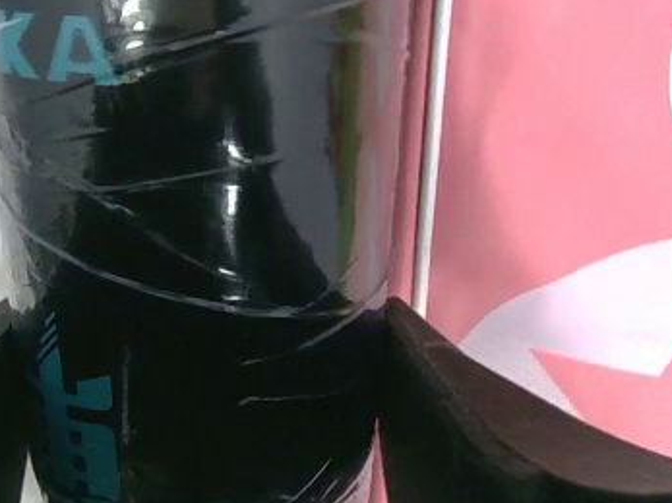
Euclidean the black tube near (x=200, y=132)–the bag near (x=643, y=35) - 98 mm
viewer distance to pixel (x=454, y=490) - 71 mm
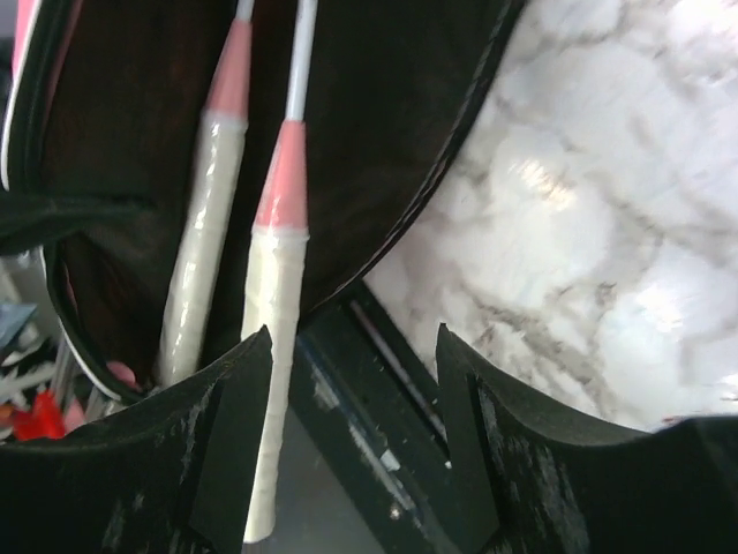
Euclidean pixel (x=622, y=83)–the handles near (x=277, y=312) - 184 mm
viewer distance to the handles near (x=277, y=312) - 204 mm
